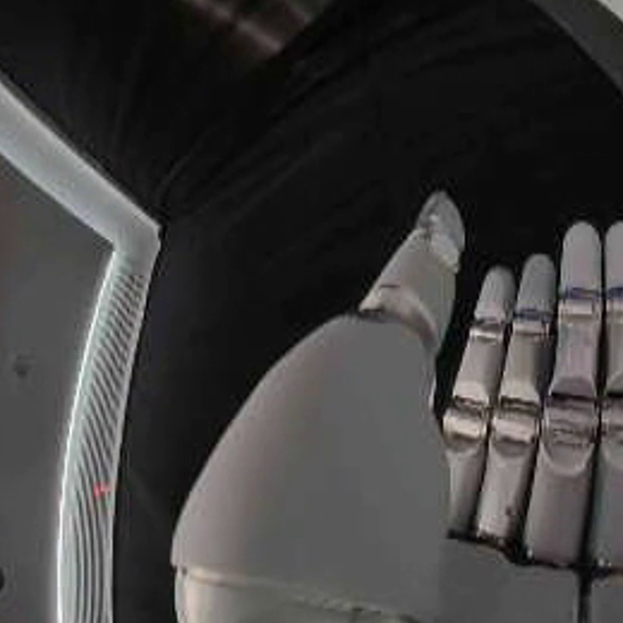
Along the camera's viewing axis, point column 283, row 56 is 107 cm out.
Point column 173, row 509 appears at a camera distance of 94 cm.
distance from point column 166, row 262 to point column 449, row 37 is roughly 131 cm
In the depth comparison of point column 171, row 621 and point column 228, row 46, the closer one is point column 171, row 621.
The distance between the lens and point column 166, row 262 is 143 cm.
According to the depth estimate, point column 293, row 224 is 95 cm from the camera.
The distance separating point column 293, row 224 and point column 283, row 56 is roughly 54 cm.
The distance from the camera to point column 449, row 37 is 83 cm.
